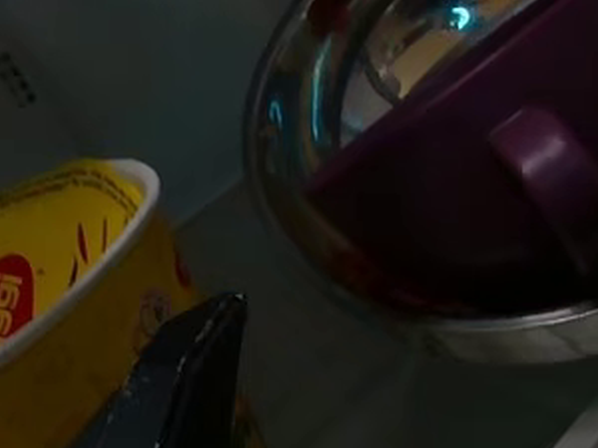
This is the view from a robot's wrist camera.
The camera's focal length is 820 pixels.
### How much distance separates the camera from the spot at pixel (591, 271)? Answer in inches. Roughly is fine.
7 in.

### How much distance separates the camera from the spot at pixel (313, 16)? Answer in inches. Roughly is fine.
12 in.

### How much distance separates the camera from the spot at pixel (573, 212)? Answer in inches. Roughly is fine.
6 in.

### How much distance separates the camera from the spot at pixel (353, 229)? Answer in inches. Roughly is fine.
8 in.

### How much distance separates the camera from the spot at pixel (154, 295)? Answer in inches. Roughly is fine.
6 in.

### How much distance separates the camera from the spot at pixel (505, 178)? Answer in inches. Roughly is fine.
7 in.

